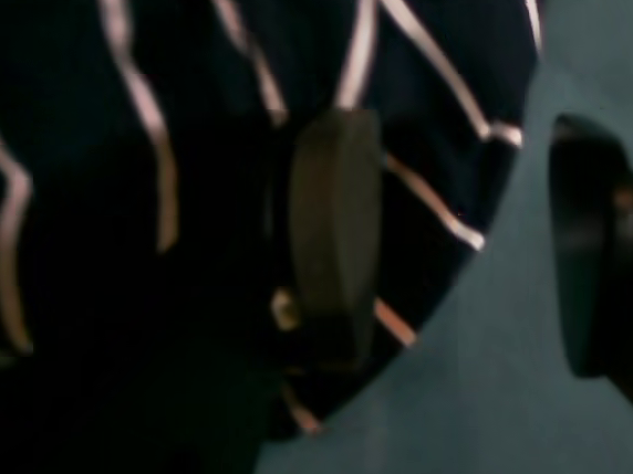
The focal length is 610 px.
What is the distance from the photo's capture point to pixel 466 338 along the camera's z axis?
0.170 m

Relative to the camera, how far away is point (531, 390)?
0.538 feet

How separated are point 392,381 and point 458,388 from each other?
0.064ft

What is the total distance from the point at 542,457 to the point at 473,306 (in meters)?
0.046

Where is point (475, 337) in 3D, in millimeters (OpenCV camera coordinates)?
(45, 29, 169)

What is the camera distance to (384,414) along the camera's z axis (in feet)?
0.590

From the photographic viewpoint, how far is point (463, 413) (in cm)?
17.1

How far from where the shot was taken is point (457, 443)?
0.172m

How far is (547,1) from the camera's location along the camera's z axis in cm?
15.6

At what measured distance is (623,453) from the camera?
0.511 feet

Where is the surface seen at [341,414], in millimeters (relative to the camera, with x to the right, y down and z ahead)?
(8, 52, 185)

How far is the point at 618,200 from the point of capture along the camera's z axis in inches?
2.98

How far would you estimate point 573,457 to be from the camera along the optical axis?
161mm

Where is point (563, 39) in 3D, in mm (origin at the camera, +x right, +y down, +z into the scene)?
(68, -55, 156)
